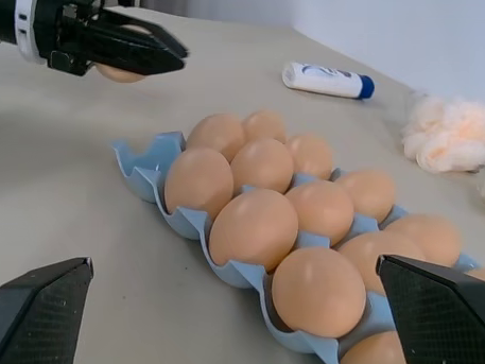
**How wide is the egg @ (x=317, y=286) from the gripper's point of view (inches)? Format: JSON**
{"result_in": 1.7}

